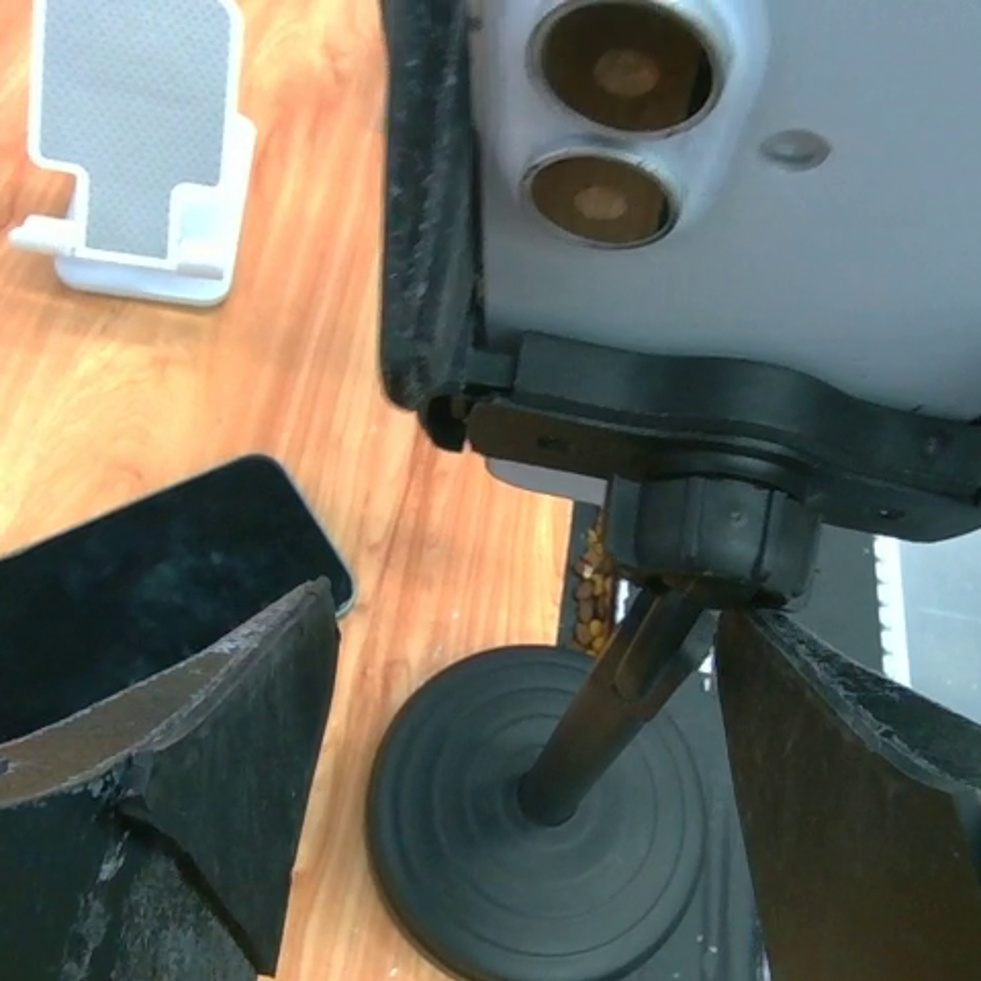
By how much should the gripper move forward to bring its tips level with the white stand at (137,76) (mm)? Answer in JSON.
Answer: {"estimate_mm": 221}
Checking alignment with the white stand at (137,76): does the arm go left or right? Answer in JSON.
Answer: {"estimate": "left"}
